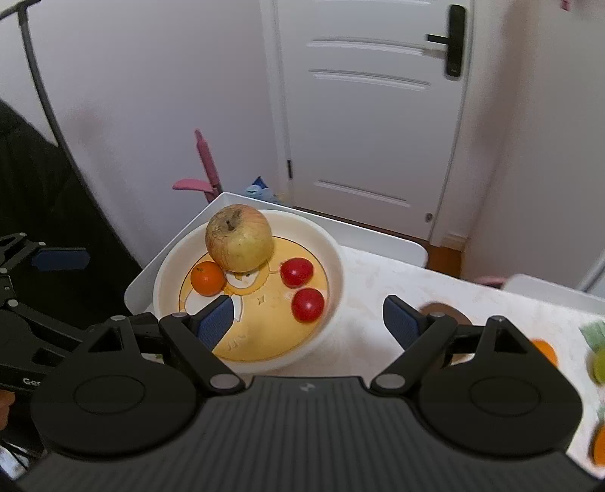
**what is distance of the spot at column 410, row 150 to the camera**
about 1.083 m

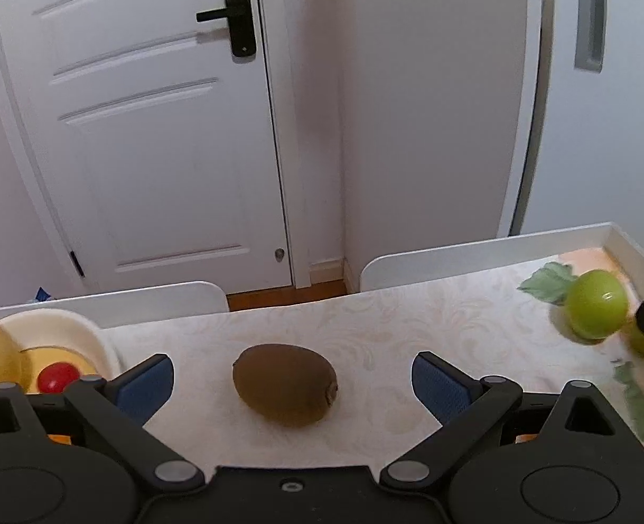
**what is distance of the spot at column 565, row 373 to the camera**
about 0.240 m

